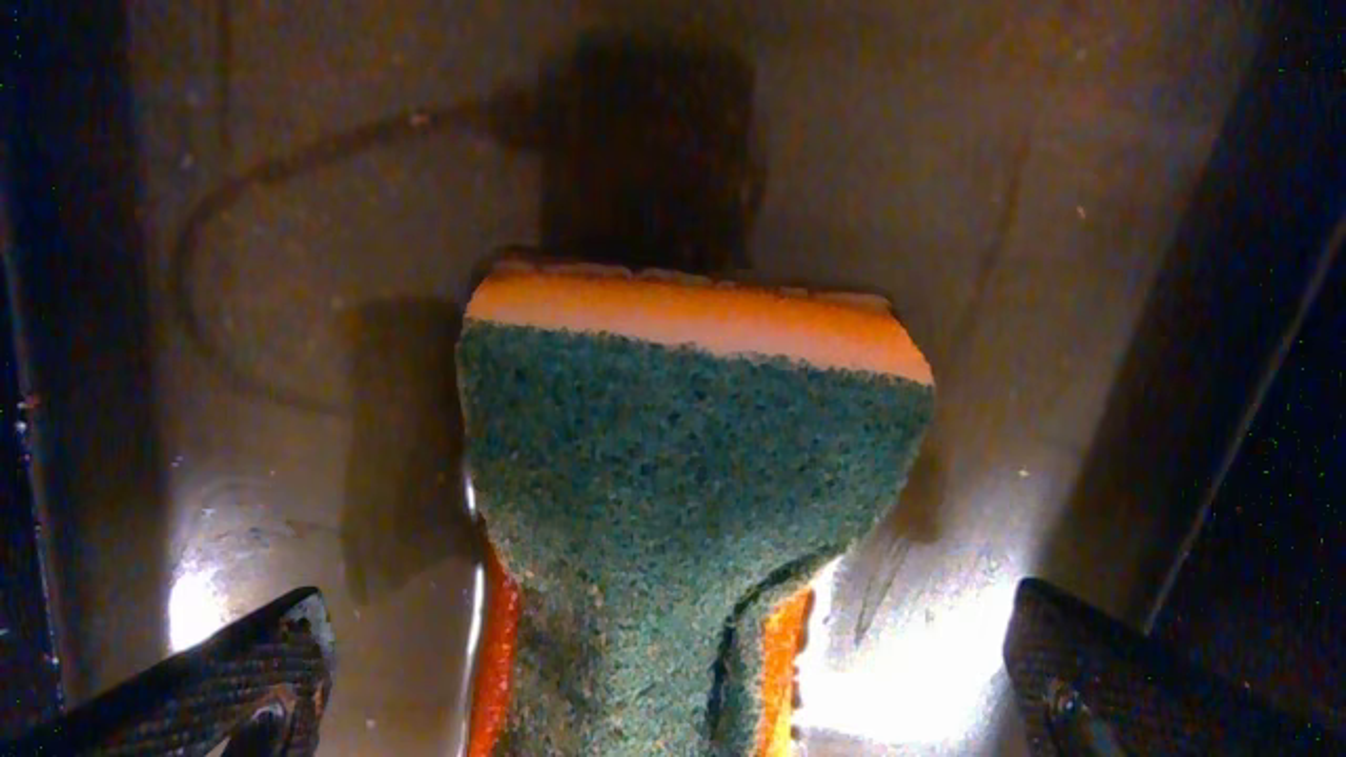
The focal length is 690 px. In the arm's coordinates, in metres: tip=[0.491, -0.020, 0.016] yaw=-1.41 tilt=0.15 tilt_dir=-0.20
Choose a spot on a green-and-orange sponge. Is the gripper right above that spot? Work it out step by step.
Green-and-orange sponge: at (695, 484)
Going straight down, the gripper lands at: (668, 622)
Gap right in the image ≈ 0.003 m
Gap up in the image ≈ 0.026 m
Image right, in the arm's axes = (cos(yaw), sin(yaw)) = (cos(-1.41), sin(-1.41)) = (0.160, -0.987)
Image up, in the arm's axes = (-sin(yaw), cos(yaw)) = (0.987, 0.160)
Move = gap right * image right + gap up * image up = 0.003 * (0.160, -0.987) + 0.026 * (0.987, 0.160) = (0.026, 0.001) m
Target = tip + move = (0.491, -0.020) + (0.026, 0.001) = (0.517, -0.019) m
Length of the move = sqrt(0.026^2 + 0.001^2) = 0.026 m
Lined up (within 0.02 m)? 0.026 >= 0.02, so no
